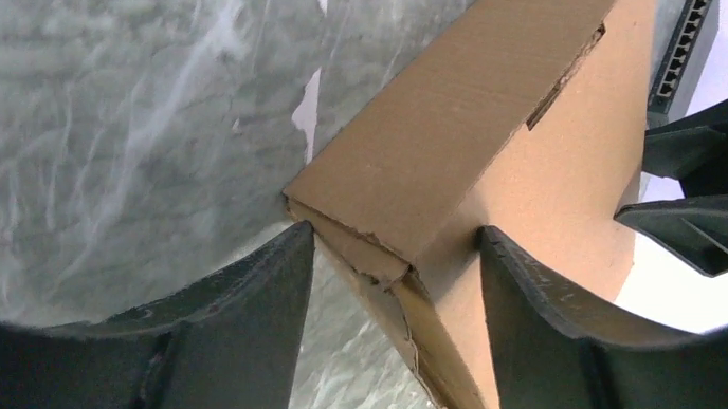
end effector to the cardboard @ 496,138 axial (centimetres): 2.1
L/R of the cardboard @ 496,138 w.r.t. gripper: right
